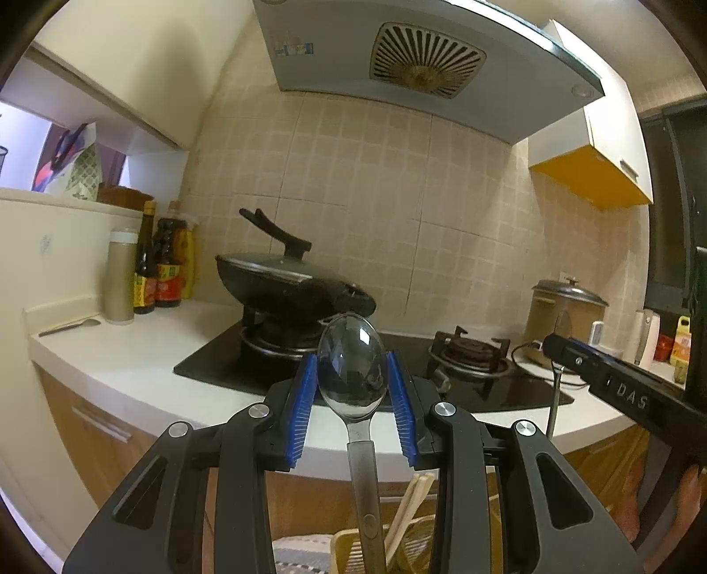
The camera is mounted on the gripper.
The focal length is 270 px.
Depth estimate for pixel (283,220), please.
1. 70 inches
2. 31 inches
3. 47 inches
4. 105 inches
2

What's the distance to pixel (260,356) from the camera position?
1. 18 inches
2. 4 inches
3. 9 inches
1

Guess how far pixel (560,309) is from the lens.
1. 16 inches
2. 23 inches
2

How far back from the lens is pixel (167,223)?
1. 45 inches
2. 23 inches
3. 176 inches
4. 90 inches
2

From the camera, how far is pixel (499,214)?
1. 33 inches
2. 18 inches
1

